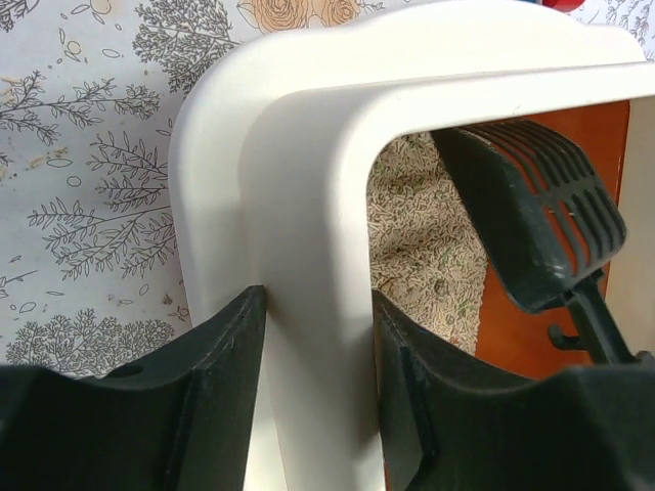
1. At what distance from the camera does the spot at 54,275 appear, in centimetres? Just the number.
22.0
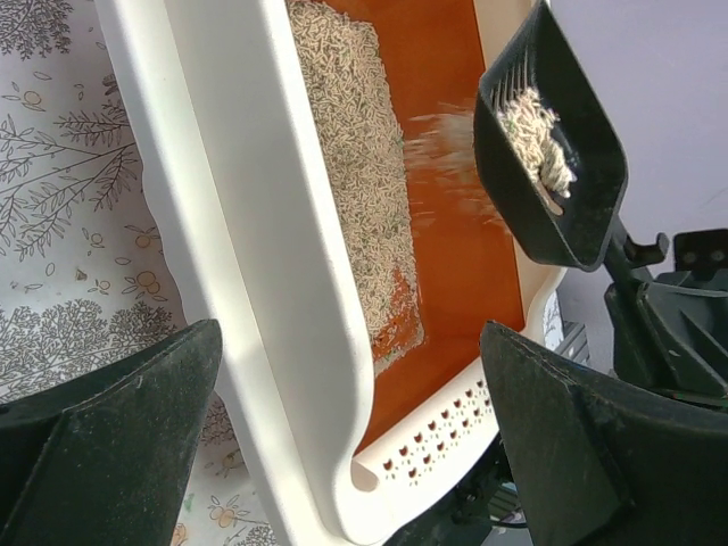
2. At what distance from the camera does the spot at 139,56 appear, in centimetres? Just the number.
17.4
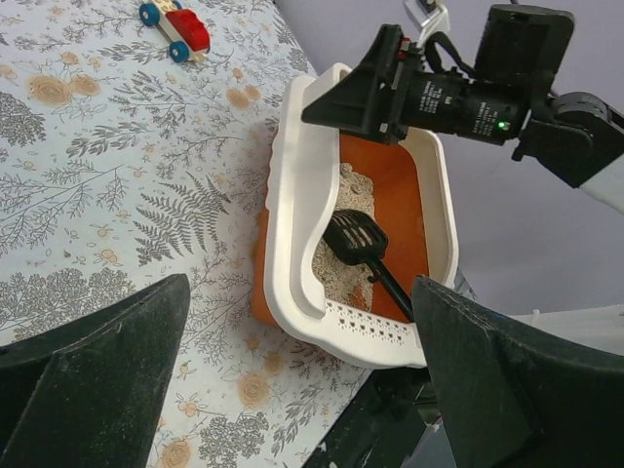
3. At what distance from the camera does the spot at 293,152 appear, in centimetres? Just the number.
46.2
